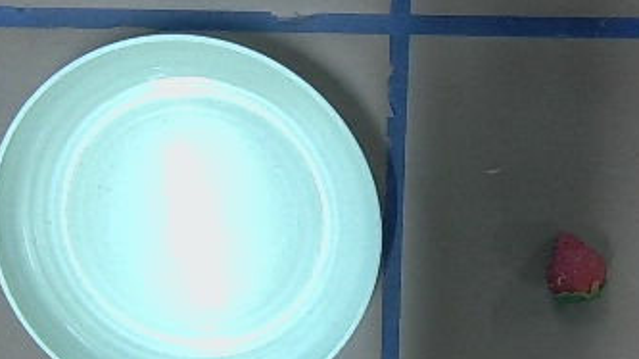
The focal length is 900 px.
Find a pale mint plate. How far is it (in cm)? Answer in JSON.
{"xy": [187, 208], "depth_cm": 46.3}
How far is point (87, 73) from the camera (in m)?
0.431
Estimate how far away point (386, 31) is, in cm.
44.3
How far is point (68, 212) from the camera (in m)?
0.462
